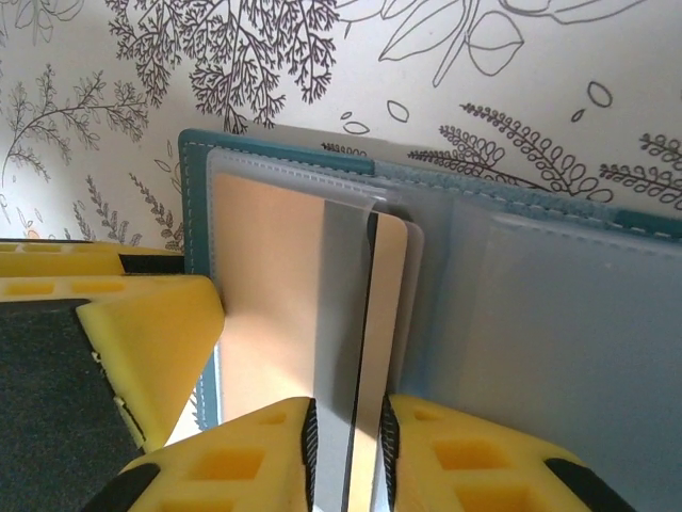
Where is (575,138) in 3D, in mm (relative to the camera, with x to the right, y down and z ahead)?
(38, -19, 68)

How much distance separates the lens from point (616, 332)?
0.065 meters

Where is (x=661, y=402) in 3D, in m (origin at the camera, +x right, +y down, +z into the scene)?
(0.049, 0.023, 0.064)

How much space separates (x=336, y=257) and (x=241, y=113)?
46 mm

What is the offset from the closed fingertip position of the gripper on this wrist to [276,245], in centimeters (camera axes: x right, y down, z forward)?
(-1.7, -3.8, 0.7)

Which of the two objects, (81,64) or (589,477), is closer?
(589,477)

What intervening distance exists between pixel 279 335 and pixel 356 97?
60 mm

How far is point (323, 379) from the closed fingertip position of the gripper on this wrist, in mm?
12

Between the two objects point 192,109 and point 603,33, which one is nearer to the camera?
point 603,33

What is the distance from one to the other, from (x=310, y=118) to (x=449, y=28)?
35 millimetres

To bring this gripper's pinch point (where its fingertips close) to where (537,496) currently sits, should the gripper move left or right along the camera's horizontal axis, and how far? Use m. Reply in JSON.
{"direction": "right", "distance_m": 0.025}

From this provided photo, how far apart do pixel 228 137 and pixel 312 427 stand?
2.91 inches

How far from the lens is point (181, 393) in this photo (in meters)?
0.093

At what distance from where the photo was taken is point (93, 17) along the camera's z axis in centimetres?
12.6

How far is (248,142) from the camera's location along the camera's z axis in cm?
10.4

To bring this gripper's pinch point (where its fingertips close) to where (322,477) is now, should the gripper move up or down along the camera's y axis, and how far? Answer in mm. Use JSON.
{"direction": "down", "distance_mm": 24}

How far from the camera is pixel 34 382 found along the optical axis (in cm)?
7.1

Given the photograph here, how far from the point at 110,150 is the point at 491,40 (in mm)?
127

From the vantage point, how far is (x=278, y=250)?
0.100 meters

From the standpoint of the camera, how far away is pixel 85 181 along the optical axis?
0.157m

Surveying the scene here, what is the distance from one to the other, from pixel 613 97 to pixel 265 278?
0.080 meters

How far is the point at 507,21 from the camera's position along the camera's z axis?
68 mm

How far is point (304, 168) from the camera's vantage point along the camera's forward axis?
0.305 feet

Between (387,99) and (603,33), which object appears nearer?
(603,33)

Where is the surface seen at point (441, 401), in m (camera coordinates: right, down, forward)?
(0.020, 0.030, 0.086)

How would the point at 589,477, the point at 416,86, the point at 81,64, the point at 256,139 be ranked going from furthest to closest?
1. the point at 81,64
2. the point at 256,139
3. the point at 416,86
4. the point at 589,477

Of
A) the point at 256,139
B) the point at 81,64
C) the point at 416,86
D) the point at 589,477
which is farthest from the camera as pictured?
the point at 81,64
